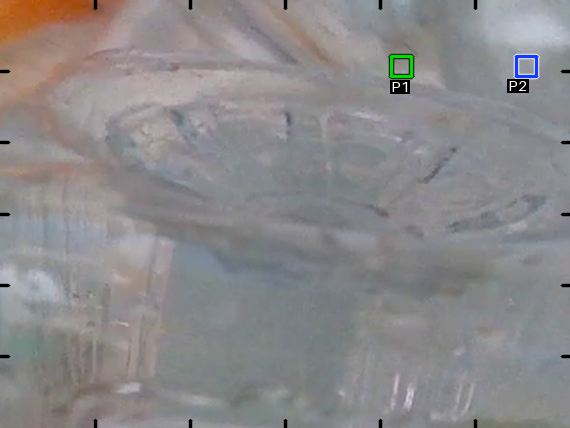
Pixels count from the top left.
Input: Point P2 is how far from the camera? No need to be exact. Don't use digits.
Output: fourteen centimetres
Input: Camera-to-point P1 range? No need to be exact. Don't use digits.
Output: twenty centimetres
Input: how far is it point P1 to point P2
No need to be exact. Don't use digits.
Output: six centimetres
